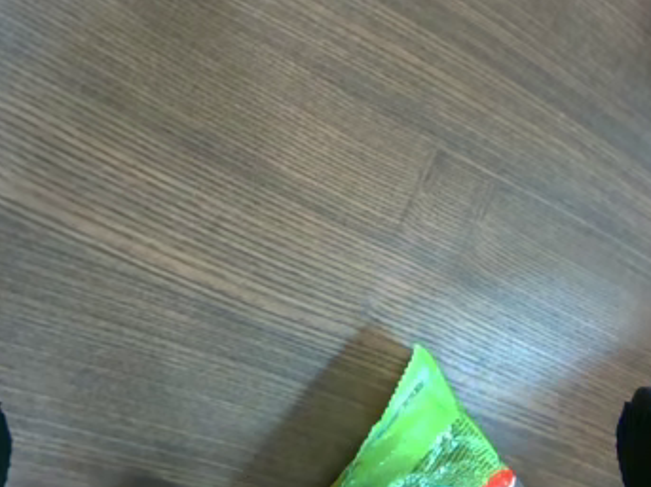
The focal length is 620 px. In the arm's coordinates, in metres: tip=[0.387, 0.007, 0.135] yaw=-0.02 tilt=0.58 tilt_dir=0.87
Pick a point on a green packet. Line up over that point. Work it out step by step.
Green packet: at (426, 450)
Going straight down, the gripper lands at: (162, 286)
Gap right in the image ~ 0.109 m
Gap up in the image ~ -0.073 m
Image right, in the arm's axes = (cos(yaw), sin(yaw)) = (cos(-0.02), sin(-0.02)) = (1.000, -0.020)
Image up, in the arm's axes = (-sin(yaw), cos(yaw)) = (0.020, 1.000)
Move = gap right * image right + gap up * image up = 0.109 * (1.000, -0.020) + (-0.073) * (0.020, 1.000) = (0.108, -0.075) m
New position = tip + move = (0.387, 0.007) + (0.108, -0.075) = (0.495, -0.068) m
Length of the move = sqrt(0.108**2 + (-0.075)**2) = 0.131 m
Lined up before the move (within 0.02 m)? 0.131 >= 0.02, so no
